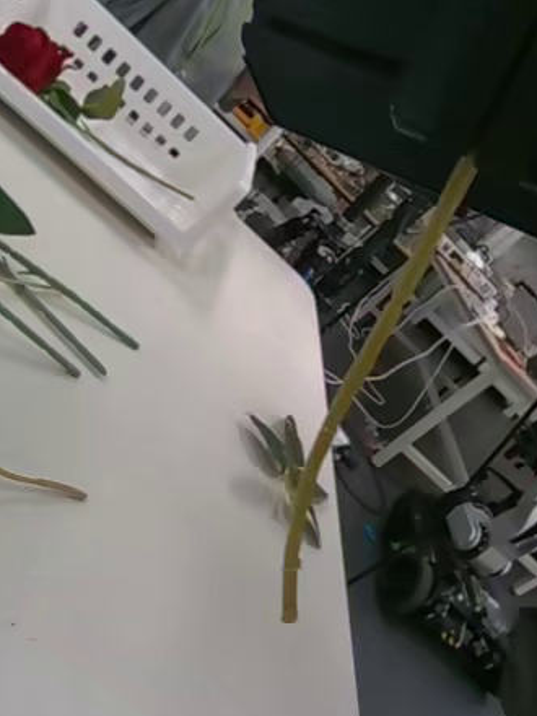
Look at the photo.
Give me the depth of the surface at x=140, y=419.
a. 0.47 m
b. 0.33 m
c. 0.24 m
a

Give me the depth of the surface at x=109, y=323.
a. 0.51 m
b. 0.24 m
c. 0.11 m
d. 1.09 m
a

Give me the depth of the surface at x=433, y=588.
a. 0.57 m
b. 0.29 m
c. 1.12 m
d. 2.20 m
d

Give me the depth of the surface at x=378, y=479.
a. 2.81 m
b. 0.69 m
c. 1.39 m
a

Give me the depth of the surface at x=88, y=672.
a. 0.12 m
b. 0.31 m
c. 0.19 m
b

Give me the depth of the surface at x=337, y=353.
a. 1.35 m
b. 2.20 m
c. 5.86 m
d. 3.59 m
d

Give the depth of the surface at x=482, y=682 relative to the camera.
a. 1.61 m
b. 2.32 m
b

